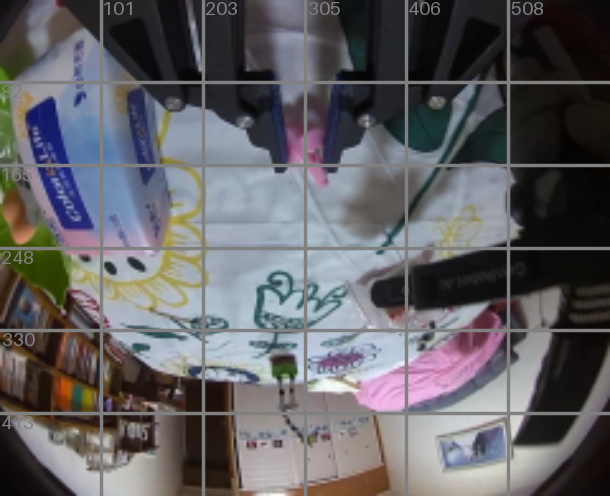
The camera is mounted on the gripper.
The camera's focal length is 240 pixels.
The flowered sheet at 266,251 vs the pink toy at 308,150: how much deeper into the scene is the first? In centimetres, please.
Around 6.3 centimeters, I think.
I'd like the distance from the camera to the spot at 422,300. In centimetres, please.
It's roughly 8.0 centimeters from the lens.
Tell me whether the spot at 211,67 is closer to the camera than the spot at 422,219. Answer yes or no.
yes
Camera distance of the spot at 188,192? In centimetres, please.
Looks like 13.9 centimeters.
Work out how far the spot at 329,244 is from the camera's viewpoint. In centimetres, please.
18.6 centimeters, roughly.
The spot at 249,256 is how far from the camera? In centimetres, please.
18.3 centimeters from the camera.
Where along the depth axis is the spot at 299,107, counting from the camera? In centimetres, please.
I'd say 11.5 centimeters.
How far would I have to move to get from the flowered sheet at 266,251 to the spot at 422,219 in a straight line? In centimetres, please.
I get 13.2 centimeters.
